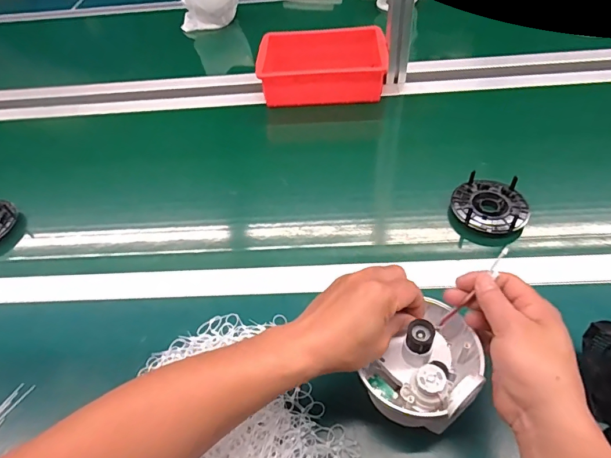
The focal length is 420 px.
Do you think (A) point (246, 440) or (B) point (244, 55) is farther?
(B) point (244, 55)

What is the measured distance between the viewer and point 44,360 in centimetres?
49.1

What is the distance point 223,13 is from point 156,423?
101.3cm

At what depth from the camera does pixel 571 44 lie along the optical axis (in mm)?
1022

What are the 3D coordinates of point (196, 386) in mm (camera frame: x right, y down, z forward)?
(-81, 118, 310)

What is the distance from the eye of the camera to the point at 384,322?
1.165ft

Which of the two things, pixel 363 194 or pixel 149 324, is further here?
pixel 363 194

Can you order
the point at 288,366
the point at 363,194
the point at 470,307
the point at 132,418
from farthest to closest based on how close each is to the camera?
the point at 363,194 → the point at 470,307 → the point at 288,366 → the point at 132,418

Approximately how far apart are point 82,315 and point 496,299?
471 millimetres

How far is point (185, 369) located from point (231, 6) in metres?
0.978

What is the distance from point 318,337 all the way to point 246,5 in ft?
3.730

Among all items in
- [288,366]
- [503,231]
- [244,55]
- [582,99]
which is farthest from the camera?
[244,55]

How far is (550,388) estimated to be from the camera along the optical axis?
293 mm

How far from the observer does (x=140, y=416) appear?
29.1 cm

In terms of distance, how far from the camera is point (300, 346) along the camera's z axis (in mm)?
336

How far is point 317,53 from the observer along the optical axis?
2.855ft

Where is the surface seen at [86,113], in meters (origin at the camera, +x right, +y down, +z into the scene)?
(-0.471, -0.247, 0.894)

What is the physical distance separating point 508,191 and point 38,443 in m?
0.599

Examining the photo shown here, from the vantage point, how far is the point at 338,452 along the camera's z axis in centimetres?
40.4

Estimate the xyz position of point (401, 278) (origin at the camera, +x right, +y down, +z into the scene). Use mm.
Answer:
(87, 45, 379)

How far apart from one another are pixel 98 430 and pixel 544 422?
0.309 meters

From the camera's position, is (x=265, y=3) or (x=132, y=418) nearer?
(x=132, y=418)

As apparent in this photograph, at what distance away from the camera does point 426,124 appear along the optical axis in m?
0.861
